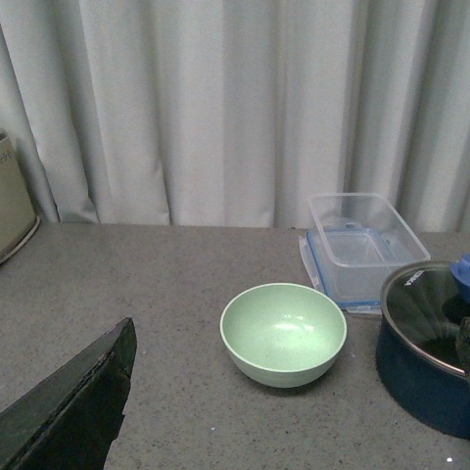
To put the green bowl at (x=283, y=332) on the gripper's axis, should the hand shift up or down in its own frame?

down

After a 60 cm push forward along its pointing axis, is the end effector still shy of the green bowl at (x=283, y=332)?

no

